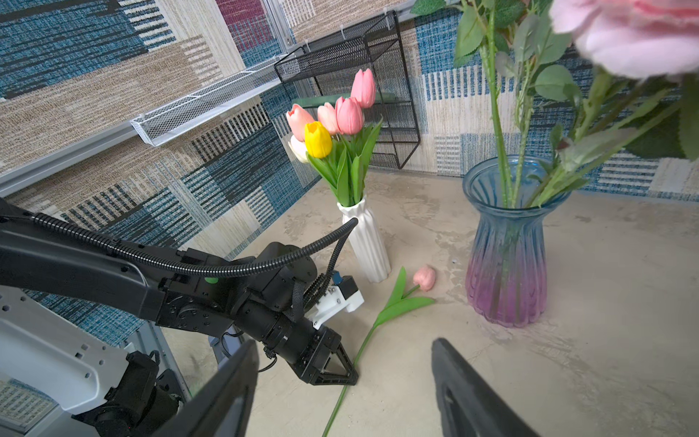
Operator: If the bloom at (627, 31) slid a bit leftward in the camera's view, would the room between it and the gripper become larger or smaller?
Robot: smaller
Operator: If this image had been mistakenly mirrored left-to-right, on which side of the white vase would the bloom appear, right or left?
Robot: left
